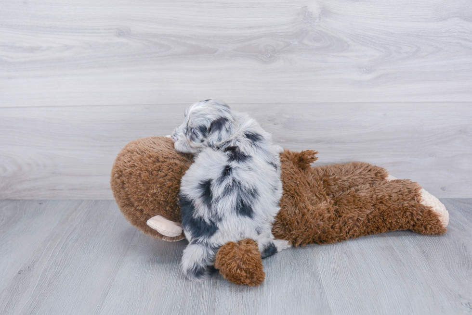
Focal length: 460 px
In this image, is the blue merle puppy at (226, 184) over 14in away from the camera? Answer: Yes.
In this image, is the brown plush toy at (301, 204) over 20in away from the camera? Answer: Yes.
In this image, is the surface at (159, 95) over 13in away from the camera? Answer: Yes.
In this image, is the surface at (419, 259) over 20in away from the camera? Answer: Yes.
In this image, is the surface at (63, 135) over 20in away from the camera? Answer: Yes.
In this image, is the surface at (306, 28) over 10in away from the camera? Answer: Yes.
